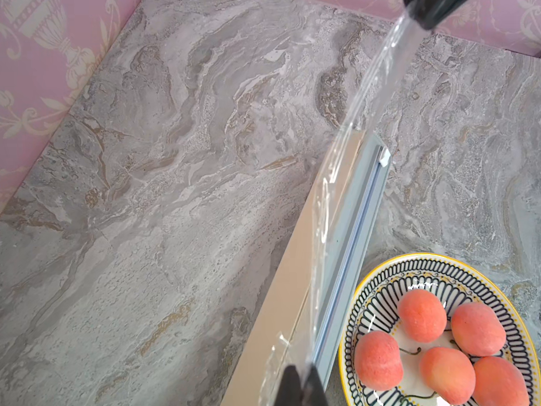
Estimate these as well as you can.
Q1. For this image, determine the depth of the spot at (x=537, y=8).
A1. 0.492 m

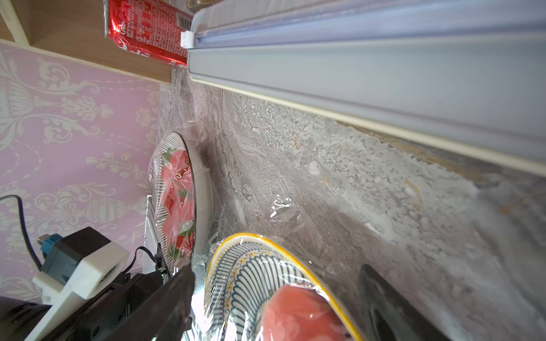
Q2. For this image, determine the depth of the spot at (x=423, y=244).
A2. 0.097 m

